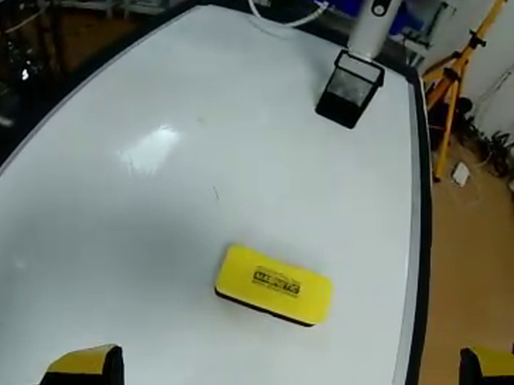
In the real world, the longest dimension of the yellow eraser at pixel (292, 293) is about 11.1 cm.
